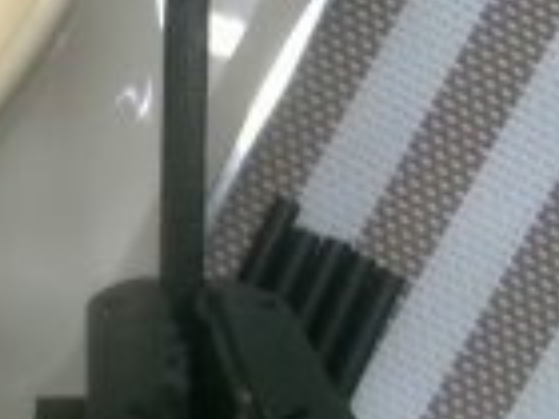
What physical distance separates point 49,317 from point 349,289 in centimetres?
4.7

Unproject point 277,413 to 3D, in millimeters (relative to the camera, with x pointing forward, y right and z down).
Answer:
(75, 0, 18)

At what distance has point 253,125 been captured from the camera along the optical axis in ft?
0.457

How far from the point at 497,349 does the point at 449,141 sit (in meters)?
0.034

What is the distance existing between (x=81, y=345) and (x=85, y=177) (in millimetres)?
27

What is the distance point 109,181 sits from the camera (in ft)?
0.450

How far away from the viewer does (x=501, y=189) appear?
0.147 m

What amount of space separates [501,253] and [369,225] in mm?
21

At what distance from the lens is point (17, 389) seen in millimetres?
134

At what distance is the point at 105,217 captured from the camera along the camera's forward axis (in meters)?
0.137

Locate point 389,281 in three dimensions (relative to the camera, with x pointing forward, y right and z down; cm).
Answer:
(13.9, 1.6, 1.1)

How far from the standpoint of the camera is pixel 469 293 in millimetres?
145

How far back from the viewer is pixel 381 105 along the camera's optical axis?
0.475 ft

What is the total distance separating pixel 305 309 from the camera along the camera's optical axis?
0.138 m

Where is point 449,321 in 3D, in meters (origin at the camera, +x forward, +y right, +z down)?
(0.144, 0.026, 0.018)

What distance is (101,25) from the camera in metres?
0.138

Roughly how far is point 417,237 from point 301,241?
0.063 feet
